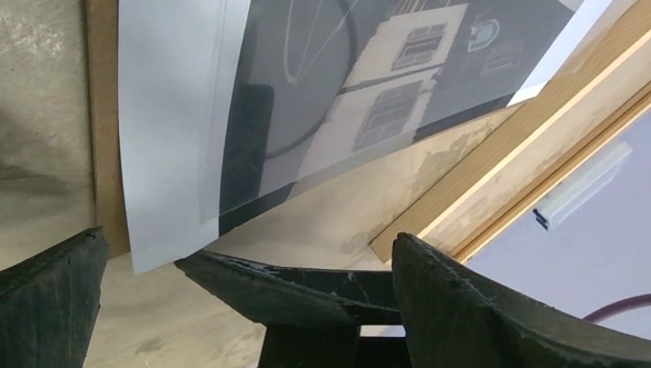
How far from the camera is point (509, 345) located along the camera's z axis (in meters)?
0.080

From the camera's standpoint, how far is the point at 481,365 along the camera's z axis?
9.0 cm

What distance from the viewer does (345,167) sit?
0.818ft

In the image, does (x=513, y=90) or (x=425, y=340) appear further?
(x=513, y=90)

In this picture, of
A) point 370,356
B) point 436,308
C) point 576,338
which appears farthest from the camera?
point 370,356

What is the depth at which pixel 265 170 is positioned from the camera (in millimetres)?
201

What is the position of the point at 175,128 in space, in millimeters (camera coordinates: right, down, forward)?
(-48, -18, 148)

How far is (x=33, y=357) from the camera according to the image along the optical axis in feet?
0.314

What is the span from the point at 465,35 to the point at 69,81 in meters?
0.170

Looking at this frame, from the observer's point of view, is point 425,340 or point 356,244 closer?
point 425,340

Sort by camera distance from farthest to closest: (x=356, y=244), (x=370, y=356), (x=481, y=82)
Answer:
(x=356, y=244) > (x=481, y=82) > (x=370, y=356)

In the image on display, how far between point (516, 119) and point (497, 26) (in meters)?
0.150

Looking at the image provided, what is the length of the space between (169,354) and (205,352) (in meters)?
0.048

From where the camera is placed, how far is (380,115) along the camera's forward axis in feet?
0.744

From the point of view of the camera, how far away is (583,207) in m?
0.915

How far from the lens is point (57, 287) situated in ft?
0.346

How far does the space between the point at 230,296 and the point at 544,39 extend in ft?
0.737

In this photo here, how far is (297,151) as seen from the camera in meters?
0.206

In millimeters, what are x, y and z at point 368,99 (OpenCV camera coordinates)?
(18, -37, 209)

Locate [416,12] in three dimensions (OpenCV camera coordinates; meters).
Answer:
(0.034, -0.065, 0.182)

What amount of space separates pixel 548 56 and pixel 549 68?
0.021 meters

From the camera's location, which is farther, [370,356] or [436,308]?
[370,356]

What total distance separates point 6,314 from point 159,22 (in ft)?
0.244
